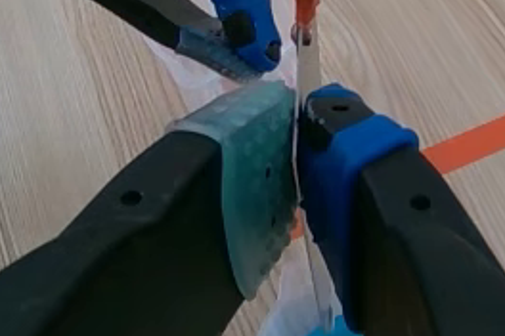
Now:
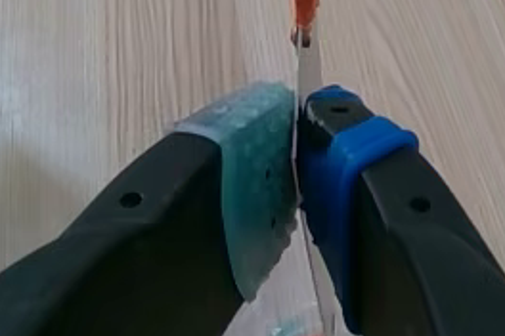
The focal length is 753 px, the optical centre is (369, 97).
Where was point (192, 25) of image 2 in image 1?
out of view
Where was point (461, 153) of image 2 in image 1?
out of view
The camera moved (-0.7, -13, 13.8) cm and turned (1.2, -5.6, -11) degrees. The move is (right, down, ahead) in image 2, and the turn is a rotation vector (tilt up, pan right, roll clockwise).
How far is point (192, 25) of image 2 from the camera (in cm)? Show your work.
Same point in image 1: out of view, so can't triangulate
Depth by eye: about 45.6 cm
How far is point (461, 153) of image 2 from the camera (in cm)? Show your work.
Same point in image 1: out of view, so can't triangulate
Depth by eye: about 40.7 cm
